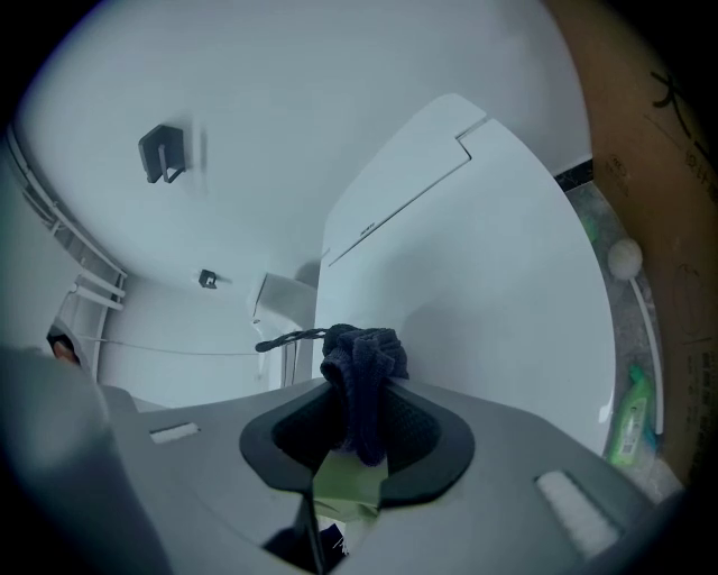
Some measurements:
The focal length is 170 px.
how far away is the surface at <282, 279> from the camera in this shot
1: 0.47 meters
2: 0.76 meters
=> 2
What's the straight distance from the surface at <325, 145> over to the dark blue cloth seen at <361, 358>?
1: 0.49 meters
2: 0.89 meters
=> 1
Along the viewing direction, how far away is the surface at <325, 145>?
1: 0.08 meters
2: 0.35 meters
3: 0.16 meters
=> 2
